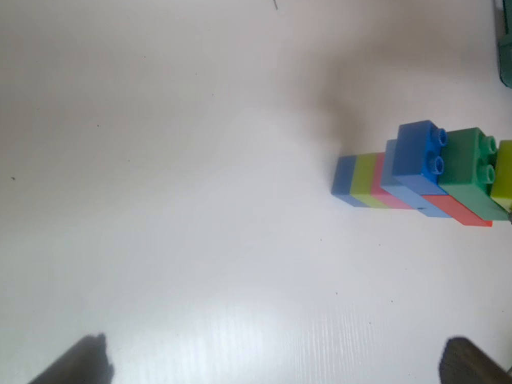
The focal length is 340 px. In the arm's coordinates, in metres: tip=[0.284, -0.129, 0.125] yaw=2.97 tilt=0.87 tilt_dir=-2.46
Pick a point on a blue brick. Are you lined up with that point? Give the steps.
Blue brick: pixel (347, 163)
Going straight down, the gripper lands at: (144, 286)
Offset right in the picture: about 0.152 m
Offset up in the picture: about 0.074 m
Picture right, in the arm's axes = (cos(yaw), sin(yaw)) = (cos(2.97), sin(2.97)) = (-0.985, 0.171)
Picture up, in the arm's axes = (-sin(yaw), cos(yaw)) = (-0.171, -0.985)
Move = offset right * picture right + offset up * picture up = 0.152 * (-0.985, 0.171) + 0.074 * (-0.171, -0.985) = (-0.162, -0.047) m
New position = tip + move = (0.284, -0.129) + (-0.162, -0.047) = (0.122, -0.176) m
Distance to move = sqrt((-0.162)^2 + (-0.047)^2) = 0.169 m
Lined up (within 0.02 m)? 0.169 >= 0.02, so no
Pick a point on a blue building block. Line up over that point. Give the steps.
Blue building block: pixel (418, 165)
Going straight down, the gripper lands at: (144, 286)
Offset right in the picture: about 0.129 m
Offset up in the picture: about 0.063 m
Picture right, in the arm's axes = (cos(yaw), sin(yaw)) = (cos(2.97), sin(2.97)) = (-0.985, 0.171)
Picture up, in the arm's axes = (-sin(yaw), cos(yaw)) = (-0.171, -0.985)
Move = offset right * picture right + offset up * picture up = 0.129 * (-0.985, 0.171) + 0.063 * (-0.171, -0.985) = (-0.138, -0.040) m
New position = tip + move = (0.284, -0.129) + (-0.138, -0.040) = (0.146, -0.169) m
Distance to move = sqrt((-0.138)^2 + (-0.040)^2) = 0.144 m
Lined up to begin with (within 0.02 m)? 0.144 >= 0.02, so no
